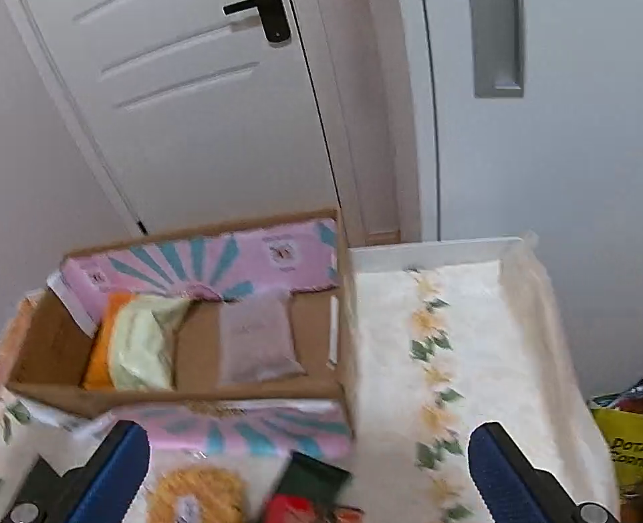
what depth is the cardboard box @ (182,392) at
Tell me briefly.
The depth is 0.246 meters.
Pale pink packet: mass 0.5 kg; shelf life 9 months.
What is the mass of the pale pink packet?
0.5 kg
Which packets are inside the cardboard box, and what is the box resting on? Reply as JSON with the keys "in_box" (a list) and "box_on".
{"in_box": ["orange packet", "pale green packet", "pale pink packet"], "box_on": "table"}
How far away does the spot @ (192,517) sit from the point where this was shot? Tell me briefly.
About 0.250 meters.
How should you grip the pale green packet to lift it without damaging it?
Gently, without squeezing hard
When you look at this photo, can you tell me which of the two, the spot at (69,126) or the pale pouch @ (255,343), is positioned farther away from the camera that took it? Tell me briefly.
The spot at (69,126) is the more distant one.
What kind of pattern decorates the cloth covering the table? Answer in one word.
Floral
